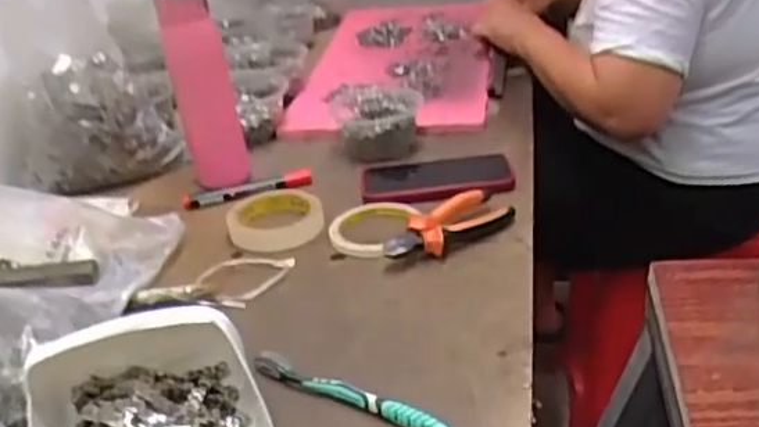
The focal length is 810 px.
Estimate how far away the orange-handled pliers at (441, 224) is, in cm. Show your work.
Edge pixels: (389, 259), (508, 206)
Physical size across the view ~ 12.8 cm
Size in the image = sqrt((508 - 389)**2 + (259 - 206)**2) = 130 px
Distance from the camera = focal length * physical size / size in the image = 810 * 12.8 / 130 = 79.8 cm
